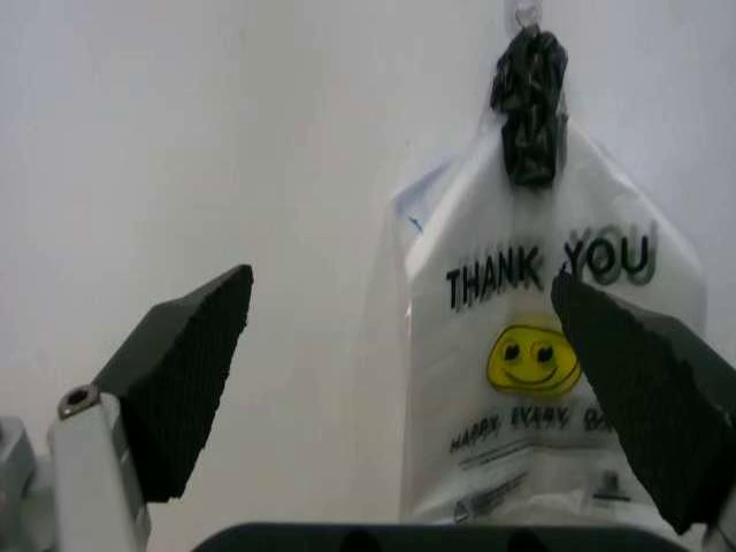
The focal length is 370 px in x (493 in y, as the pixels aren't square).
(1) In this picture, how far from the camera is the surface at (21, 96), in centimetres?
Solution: 33.4 cm.
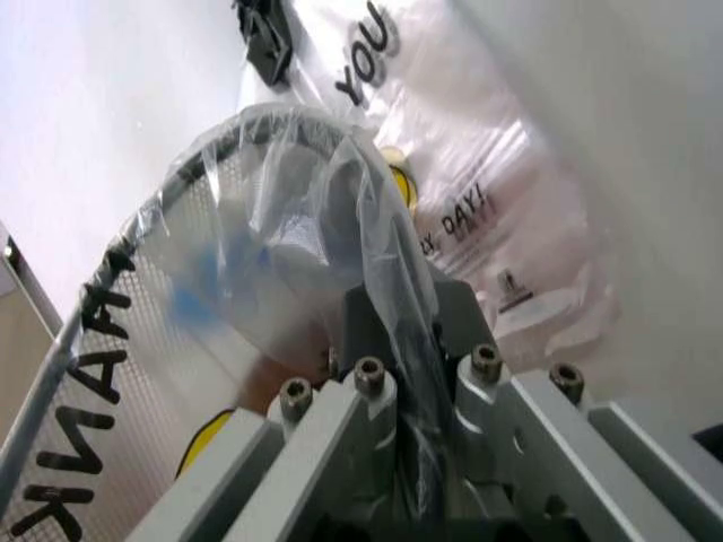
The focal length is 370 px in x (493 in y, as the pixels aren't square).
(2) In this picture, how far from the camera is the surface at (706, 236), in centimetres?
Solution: 30.1 cm.
